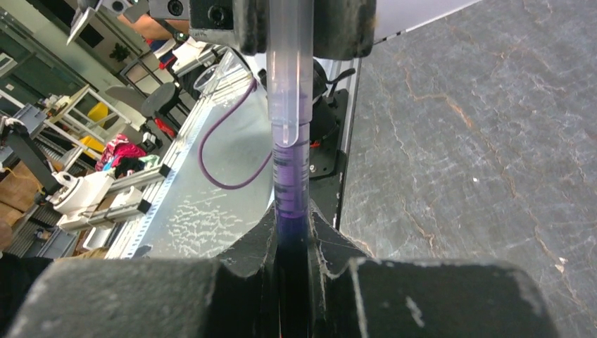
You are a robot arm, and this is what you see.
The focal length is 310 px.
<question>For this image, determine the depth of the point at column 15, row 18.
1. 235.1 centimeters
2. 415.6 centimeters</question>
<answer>2. 415.6 centimeters</answer>
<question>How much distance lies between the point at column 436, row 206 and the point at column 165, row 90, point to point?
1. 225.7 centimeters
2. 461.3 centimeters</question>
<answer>1. 225.7 centimeters</answer>
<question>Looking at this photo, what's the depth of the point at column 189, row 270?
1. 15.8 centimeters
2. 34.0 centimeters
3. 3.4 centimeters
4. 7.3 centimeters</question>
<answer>3. 3.4 centimeters</answer>
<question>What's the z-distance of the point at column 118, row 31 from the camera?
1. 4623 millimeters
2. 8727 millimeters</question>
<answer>1. 4623 millimeters</answer>
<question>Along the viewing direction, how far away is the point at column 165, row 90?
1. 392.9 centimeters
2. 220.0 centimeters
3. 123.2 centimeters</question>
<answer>2. 220.0 centimeters</answer>
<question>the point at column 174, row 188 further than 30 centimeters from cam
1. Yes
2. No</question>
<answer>1. Yes</answer>
